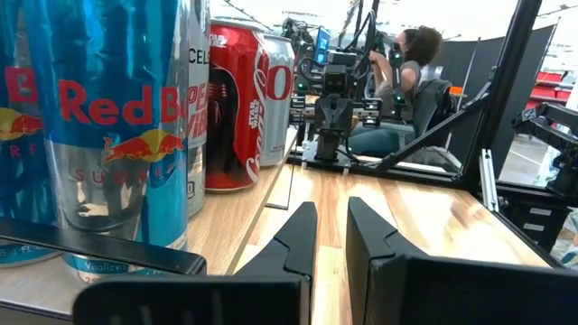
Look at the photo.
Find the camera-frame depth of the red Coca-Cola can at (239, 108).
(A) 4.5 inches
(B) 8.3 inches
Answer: (B) 8.3 inches
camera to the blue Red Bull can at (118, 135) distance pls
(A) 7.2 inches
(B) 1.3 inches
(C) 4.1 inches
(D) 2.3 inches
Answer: (C) 4.1 inches
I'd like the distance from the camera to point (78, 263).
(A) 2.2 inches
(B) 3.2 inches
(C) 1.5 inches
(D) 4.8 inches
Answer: (D) 4.8 inches
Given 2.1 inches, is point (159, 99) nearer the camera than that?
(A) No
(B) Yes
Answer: (A) No
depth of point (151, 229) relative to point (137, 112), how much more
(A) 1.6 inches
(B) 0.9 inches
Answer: (B) 0.9 inches
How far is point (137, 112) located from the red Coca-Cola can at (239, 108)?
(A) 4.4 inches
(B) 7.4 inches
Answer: (A) 4.4 inches
